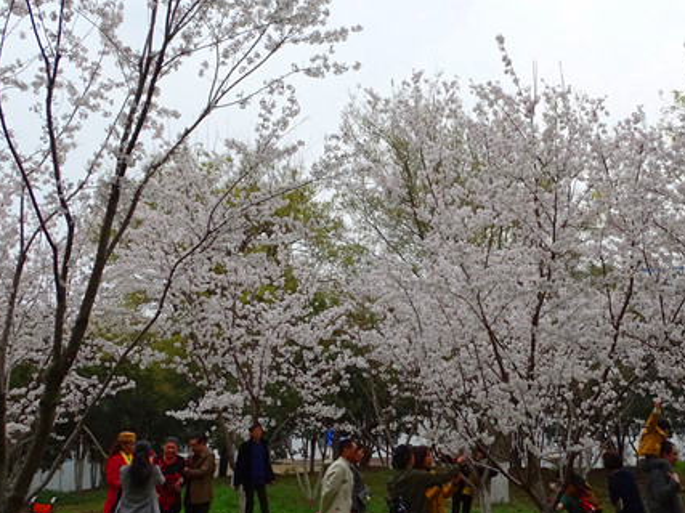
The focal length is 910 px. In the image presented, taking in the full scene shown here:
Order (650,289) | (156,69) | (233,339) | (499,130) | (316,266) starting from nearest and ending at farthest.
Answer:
(156,69) → (650,289) → (499,130) → (233,339) → (316,266)

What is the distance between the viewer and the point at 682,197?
7249 mm

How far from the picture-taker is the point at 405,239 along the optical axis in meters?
18.9

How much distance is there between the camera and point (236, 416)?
1573cm

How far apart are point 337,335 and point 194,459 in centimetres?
861

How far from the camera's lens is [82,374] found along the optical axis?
19.2m

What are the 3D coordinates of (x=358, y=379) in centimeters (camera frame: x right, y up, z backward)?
(39, -279, -2089)

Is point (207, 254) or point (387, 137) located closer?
point (207, 254)

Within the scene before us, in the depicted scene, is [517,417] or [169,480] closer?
[517,417]

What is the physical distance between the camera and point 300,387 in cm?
1698

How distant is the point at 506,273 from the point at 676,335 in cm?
182

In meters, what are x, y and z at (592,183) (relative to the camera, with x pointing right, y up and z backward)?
(2.53, 0.74, -8.96)

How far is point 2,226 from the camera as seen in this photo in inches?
476

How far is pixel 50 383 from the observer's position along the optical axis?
567 centimetres

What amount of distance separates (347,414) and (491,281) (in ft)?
48.0

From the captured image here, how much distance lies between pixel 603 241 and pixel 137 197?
485 cm

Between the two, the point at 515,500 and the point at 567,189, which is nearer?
the point at 567,189

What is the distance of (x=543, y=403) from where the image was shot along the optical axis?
28.9ft

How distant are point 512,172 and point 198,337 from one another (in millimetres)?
7911

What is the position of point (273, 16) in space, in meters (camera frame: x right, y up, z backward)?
(-0.48, 1.70, -6.43)

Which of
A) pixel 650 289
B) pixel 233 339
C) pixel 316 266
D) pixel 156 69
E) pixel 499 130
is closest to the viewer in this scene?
pixel 156 69

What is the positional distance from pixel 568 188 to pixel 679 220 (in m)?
1.33

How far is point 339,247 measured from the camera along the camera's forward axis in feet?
74.4
